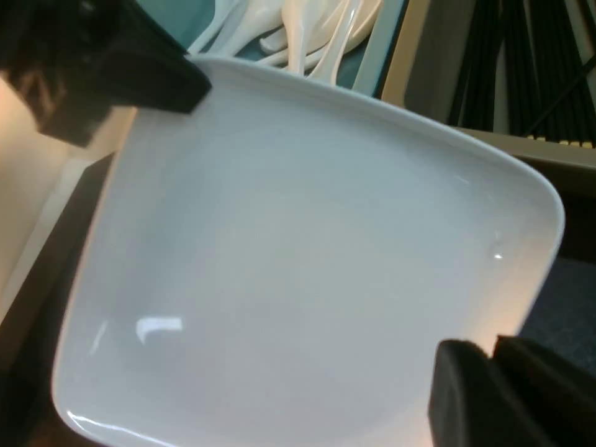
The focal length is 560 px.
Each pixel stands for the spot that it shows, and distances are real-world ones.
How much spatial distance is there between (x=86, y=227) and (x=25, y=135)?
0.09m

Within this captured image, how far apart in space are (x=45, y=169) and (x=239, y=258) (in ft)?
0.91

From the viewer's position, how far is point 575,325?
36.8 centimetres

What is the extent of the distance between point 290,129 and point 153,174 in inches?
2.92

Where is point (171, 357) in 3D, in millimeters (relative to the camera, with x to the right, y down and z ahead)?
(-66, 71, 293)

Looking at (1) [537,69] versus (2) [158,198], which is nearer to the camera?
(2) [158,198]

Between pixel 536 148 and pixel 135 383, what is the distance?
264mm

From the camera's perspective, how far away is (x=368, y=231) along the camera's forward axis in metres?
0.29

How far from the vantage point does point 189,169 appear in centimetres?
28.9

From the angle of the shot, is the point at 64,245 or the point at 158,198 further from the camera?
the point at 64,245

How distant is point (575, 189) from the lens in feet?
1.28

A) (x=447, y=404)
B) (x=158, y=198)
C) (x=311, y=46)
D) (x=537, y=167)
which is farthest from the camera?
(x=311, y=46)

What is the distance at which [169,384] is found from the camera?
29.3 cm

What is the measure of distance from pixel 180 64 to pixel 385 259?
13.8 centimetres

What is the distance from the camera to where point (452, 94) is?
0.46m

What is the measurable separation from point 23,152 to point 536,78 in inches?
16.58

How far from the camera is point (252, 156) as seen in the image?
0.956ft

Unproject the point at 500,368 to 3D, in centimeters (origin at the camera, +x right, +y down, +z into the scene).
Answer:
(3.4, 2.5, 9.7)

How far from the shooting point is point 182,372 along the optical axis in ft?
0.96

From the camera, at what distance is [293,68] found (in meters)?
0.50

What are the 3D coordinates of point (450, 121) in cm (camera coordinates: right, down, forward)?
(12.0, -8.0, 45.1)

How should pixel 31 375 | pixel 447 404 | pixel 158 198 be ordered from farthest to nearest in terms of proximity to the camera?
pixel 31 375 > pixel 158 198 > pixel 447 404

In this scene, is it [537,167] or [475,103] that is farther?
[475,103]
